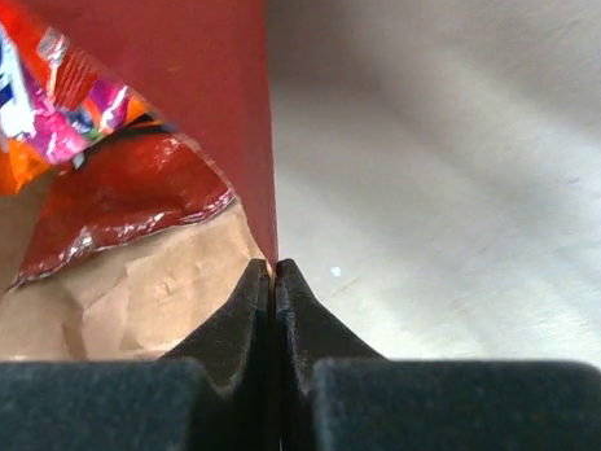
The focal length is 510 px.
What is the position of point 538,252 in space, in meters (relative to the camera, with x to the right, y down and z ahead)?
(0.091, 0.010, 0.198)

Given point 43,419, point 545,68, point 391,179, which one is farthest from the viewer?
point 391,179

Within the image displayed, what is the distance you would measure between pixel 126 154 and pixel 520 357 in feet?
0.646

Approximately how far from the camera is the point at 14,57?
0.175 metres

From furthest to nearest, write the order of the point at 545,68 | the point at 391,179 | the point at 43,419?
the point at 391,179, the point at 545,68, the point at 43,419

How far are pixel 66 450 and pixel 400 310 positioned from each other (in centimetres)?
24.8

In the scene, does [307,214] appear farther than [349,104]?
Yes

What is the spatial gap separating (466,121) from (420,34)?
3.9 centimetres

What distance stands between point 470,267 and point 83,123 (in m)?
0.170

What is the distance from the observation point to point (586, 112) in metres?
0.168

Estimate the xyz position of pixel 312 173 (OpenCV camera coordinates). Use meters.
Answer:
(0.006, -0.029, 0.281)

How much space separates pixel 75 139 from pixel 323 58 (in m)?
0.121

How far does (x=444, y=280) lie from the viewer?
9.38 inches

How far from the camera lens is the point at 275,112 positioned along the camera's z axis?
286 millimetres

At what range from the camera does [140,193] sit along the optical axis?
9.27 inches

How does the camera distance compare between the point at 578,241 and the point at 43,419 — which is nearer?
the point at 43,419

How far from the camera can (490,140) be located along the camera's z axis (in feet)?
0.644

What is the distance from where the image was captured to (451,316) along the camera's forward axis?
24.3 centimetres

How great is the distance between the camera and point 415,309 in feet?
0.852

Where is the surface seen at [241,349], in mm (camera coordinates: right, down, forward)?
(-10, 20, 82)

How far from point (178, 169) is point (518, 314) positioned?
6.30 inches

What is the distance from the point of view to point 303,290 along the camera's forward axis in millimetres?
116

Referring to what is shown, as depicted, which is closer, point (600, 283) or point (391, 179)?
point (600, 283)
